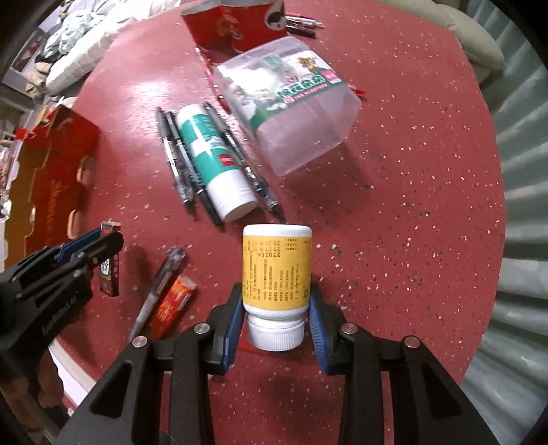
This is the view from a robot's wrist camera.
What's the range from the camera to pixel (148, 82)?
0.200 meters.
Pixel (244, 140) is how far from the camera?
0.179 meters.
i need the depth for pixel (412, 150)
0.164 meters.
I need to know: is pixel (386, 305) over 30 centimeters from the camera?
No.
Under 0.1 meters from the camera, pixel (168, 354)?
Yes.
